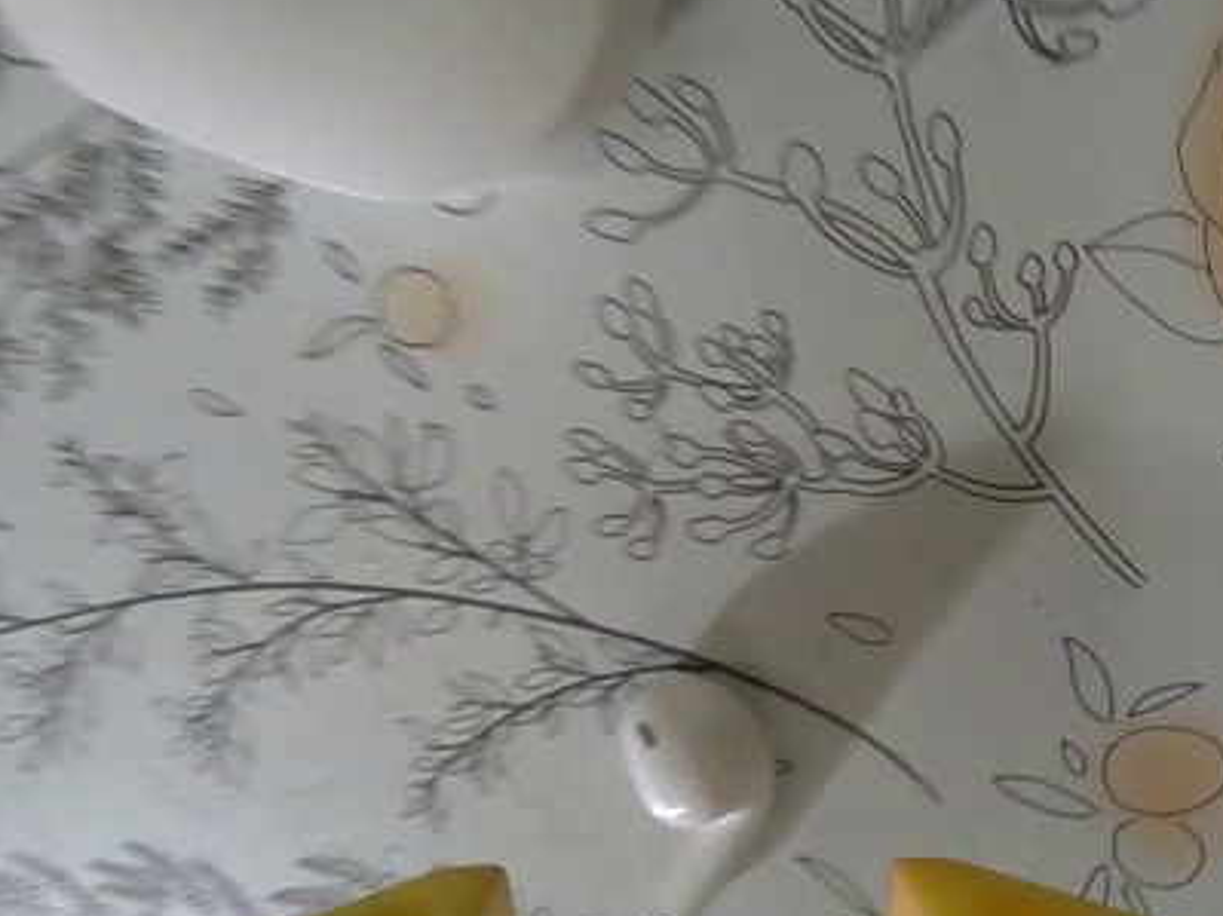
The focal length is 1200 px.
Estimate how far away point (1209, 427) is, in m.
0.12
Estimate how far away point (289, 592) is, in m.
0.14
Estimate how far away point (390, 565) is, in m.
0.14
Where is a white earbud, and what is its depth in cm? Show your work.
Location: (694, 742)
Endpoints: (647, 808), (774, 786)
Span in the image = sqrt((774 - 647)^2 + (808 - 786)^2) = 129 px
Real span: about 1.4 cm
Distance = focal length * real span / span in the image = 1200 * 1.4 / 129 = 13.0 cm
